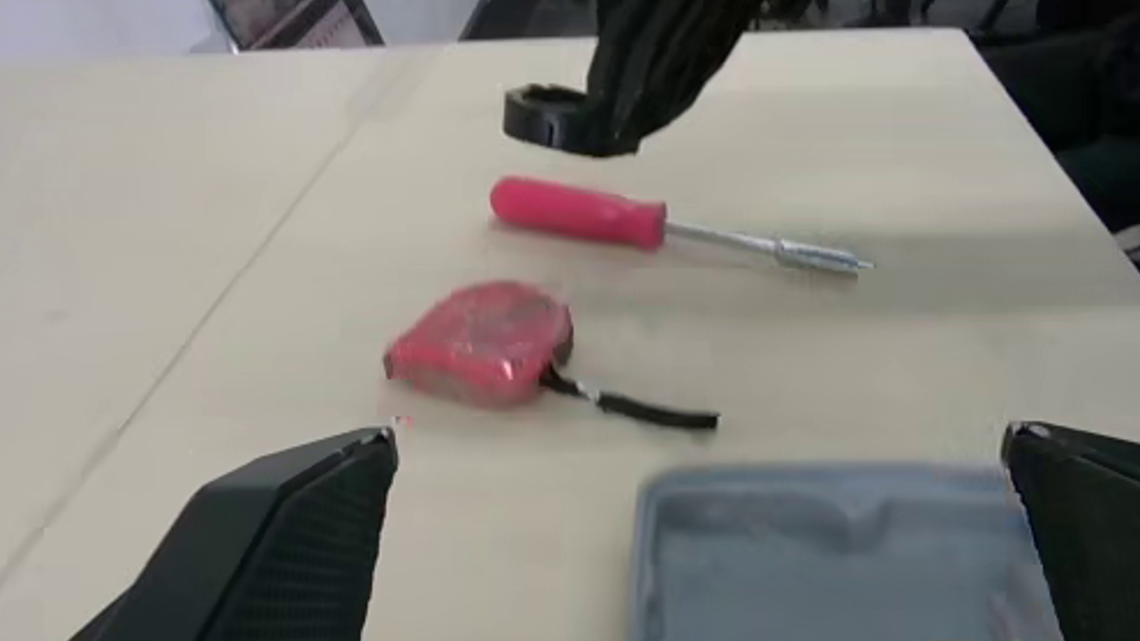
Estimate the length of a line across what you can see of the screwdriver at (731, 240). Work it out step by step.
Physical size ~ 18.0 cm
Edge pixels: (493, 196), (873, 267)
Size in the image = sqrt((873 - 493)**2 + (267 - 196)**2) = 387 px
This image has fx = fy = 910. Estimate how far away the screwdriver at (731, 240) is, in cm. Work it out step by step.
Depth = focal length * physical size / size in the image = 910 * 18.0 / 387 = 42.3 cm
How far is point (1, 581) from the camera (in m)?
0.286
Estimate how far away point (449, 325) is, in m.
0.343
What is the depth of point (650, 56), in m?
0.261
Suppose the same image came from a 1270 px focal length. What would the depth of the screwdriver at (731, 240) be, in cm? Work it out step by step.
Depth = focal length * physical size / size in the image = 1270 * 18.0 / 387 = 59.1 cm
